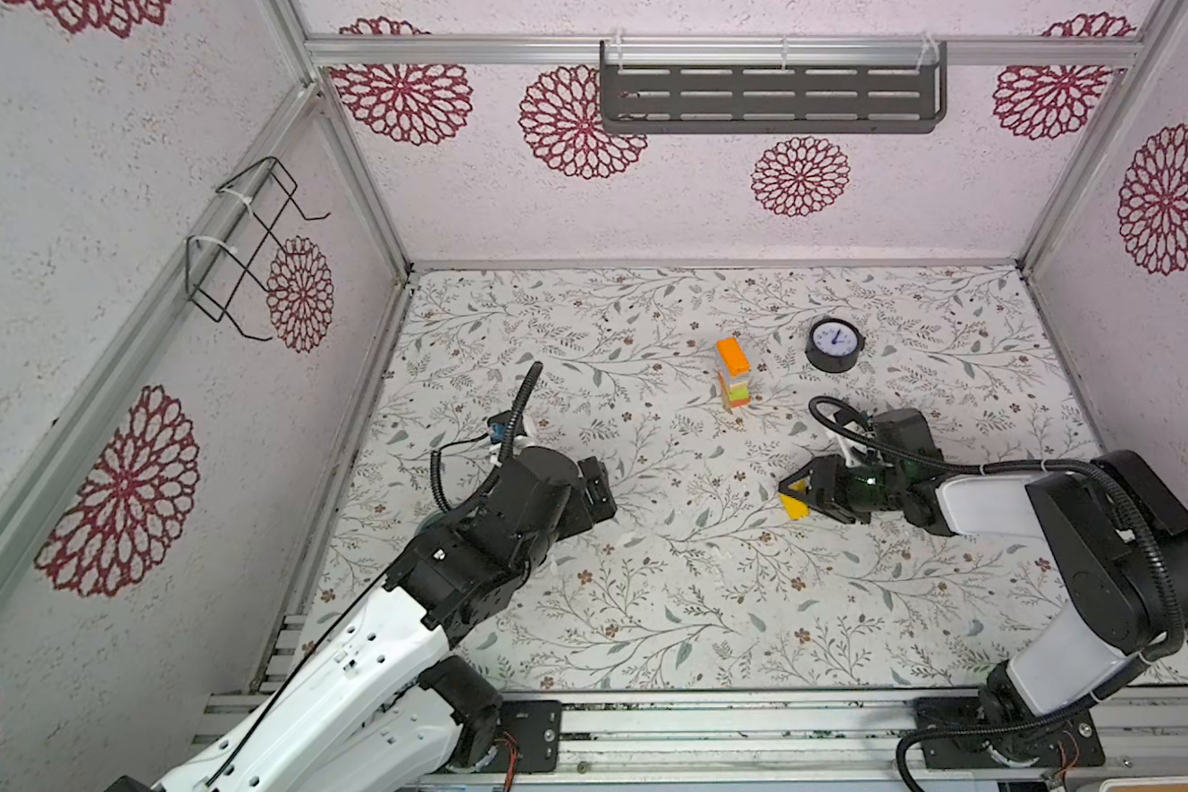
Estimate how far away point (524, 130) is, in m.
1.067
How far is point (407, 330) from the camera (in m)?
1.154
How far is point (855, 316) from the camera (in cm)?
116.2
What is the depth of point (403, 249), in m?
1.247
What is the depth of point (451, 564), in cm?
53.6
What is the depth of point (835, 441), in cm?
101.0
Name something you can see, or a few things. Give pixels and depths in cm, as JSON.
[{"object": "black round pressure gauge", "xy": [835, 344], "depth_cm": 109.3}]
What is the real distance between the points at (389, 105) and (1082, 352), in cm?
120.7
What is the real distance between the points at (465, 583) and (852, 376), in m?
0.720
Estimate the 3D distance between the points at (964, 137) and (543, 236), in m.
0.750
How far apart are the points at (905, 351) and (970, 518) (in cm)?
48.2
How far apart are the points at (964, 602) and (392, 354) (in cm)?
94.7
